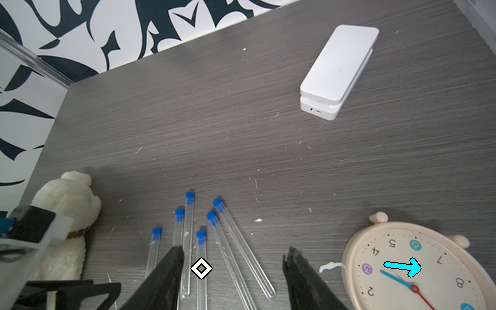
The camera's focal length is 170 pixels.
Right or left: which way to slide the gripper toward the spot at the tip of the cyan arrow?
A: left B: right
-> B: right
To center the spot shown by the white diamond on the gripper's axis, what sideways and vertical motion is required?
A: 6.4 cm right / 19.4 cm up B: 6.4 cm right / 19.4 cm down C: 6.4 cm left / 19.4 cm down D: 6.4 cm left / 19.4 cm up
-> C: 6.4 cm left / 19.4 cm down
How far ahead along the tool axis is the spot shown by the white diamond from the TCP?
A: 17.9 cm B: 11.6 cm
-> B: 11.6 cm
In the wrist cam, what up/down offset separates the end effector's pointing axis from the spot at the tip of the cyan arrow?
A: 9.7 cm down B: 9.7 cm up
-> A: 9.7 cm down
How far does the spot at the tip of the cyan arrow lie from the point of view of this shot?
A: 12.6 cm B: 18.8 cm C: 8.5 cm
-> B: 18.8 cm
